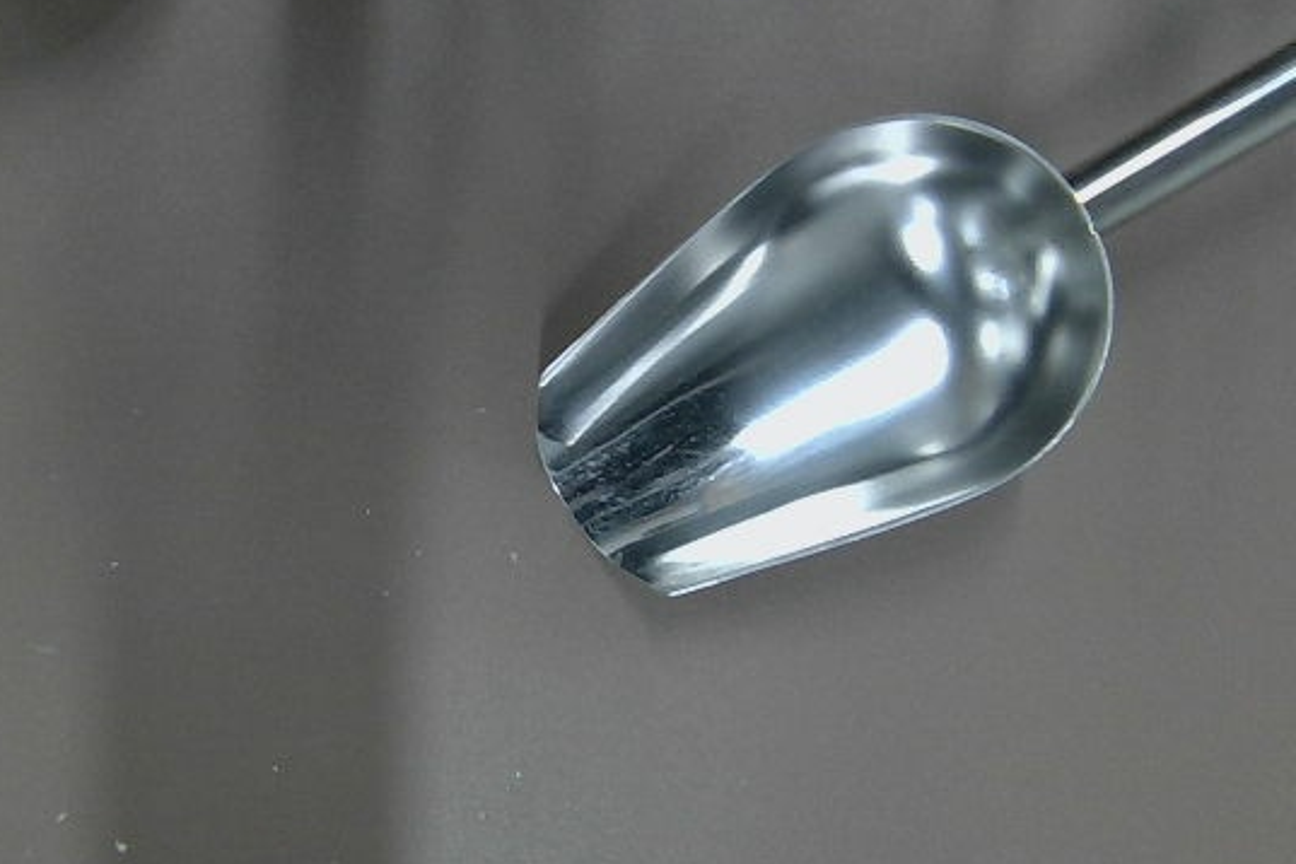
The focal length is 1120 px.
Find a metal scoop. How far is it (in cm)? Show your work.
Position in the image: (874, 336)
Edges: (876, 124), (996, 484)
Size in the image = sqrt((996 - 876)^2 + (484 - 124)^2) = 379 px
Real size ≈ 9.3 cm
Distance = focal length * real size / size in the image = 1120 * 9.3 / 379 = 27.5 cm
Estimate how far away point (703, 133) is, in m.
0.309
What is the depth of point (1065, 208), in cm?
26.6
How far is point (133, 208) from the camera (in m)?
0.314
